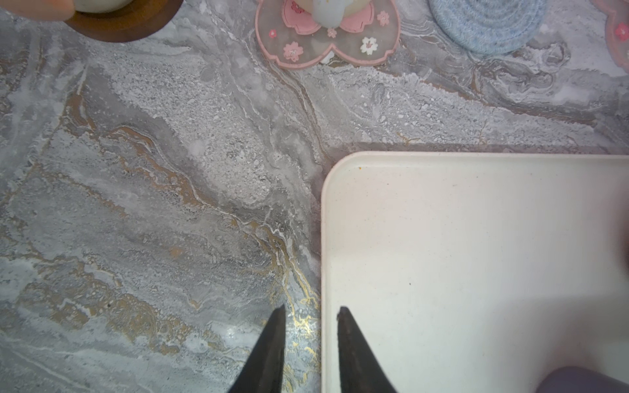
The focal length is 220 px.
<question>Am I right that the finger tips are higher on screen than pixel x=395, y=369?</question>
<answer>Yes.</answer>
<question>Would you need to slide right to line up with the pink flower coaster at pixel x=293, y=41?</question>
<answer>no</answer>
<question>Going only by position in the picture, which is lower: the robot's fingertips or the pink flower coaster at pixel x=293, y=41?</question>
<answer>The robot's fingertips are lower in the picture.</answer>
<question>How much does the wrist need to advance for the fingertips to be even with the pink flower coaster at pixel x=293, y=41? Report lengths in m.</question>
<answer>About 0.151 metres, forward only.</answer>
